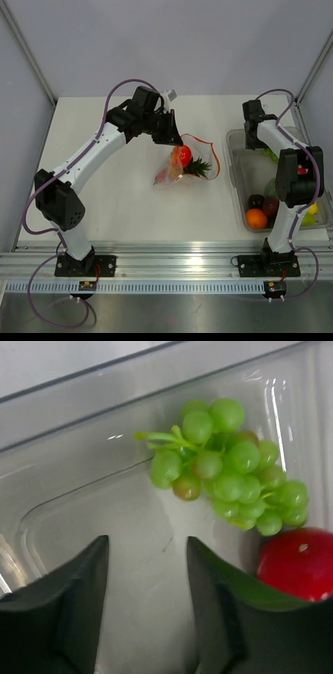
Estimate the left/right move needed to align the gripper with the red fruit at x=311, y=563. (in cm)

Right: 11.7 centimeters

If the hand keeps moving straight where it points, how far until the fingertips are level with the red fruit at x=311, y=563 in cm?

1.9 centimeters

